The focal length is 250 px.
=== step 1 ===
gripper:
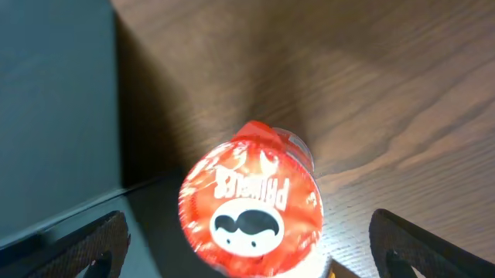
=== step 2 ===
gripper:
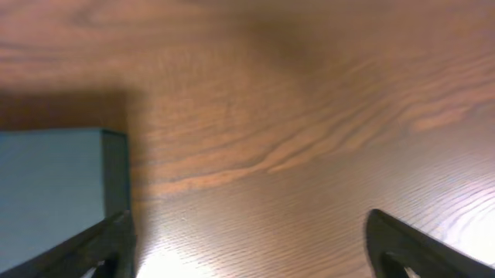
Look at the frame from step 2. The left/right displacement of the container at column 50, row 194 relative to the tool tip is 6.7 inches left.
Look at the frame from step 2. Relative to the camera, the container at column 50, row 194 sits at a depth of 8.5 inches.
